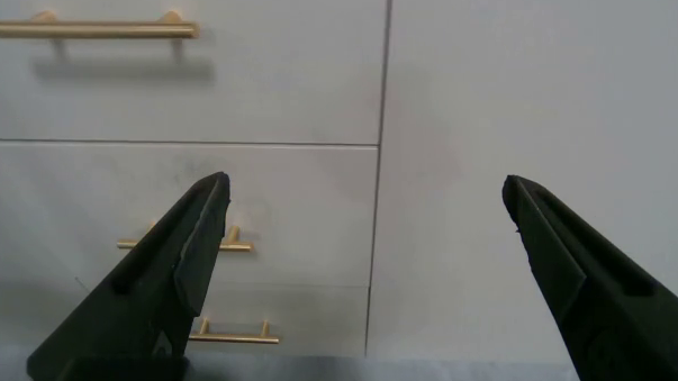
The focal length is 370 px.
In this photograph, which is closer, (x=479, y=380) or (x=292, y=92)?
(x=292, y=92)

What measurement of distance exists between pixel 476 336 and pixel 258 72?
0.532 m

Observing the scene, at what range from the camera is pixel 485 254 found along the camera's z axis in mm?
435

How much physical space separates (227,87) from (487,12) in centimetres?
19.3

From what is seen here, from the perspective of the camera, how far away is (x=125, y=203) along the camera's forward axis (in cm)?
37.8

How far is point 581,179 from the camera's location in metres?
0.349

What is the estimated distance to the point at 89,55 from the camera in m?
0.269

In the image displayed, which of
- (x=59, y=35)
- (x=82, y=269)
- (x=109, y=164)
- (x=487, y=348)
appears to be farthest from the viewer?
(x=487, y=348)

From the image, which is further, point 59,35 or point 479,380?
point 479,380

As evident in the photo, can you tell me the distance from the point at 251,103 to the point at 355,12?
0.353ft

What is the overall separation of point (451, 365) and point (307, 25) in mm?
683

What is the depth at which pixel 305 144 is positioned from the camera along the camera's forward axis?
323 mm

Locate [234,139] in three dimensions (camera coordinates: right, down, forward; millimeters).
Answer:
(-90, -44, 320)

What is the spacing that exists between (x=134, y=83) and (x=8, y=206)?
231 mm

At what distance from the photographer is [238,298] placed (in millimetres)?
507

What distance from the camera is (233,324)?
0.562 metres

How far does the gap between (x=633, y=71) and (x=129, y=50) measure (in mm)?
368

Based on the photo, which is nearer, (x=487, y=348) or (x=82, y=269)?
(x=82, y=269)

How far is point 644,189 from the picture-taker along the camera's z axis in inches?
14.18

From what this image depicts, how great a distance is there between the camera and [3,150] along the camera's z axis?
33.2 cm

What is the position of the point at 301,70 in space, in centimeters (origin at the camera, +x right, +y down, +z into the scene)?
(-2.8, -8.9, 27.5)

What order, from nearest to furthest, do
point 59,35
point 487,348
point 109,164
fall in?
point 59,35 → point 109,164 → point 487,348

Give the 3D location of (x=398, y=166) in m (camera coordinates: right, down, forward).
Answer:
(0.054, -0.022, 0.339)
